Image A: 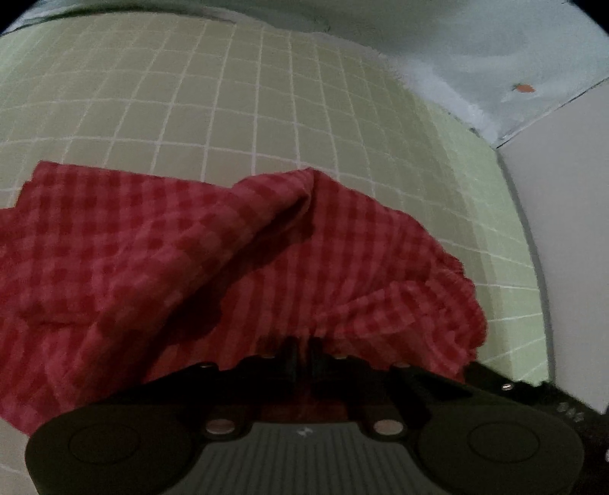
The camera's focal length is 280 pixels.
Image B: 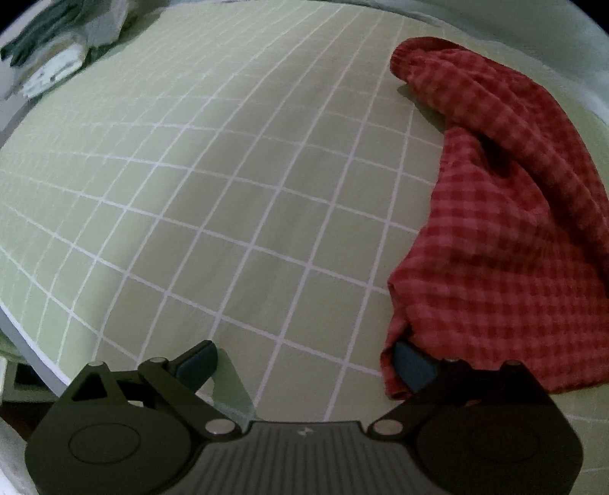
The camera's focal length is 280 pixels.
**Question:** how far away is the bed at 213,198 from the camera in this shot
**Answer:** 19.0 cm

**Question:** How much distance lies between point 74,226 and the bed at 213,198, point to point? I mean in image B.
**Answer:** 14.3 cm

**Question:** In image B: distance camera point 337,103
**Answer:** 22.4 cm

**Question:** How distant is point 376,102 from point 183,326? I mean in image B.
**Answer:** 24.5 cm

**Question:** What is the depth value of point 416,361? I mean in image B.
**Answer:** 10.9 cm

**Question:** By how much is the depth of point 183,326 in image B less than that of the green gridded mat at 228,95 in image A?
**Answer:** 10.0 cm

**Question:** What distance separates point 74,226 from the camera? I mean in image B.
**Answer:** 19.0 cm

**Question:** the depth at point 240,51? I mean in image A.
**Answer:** 28.9 cm

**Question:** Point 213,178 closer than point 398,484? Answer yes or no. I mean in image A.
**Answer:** no

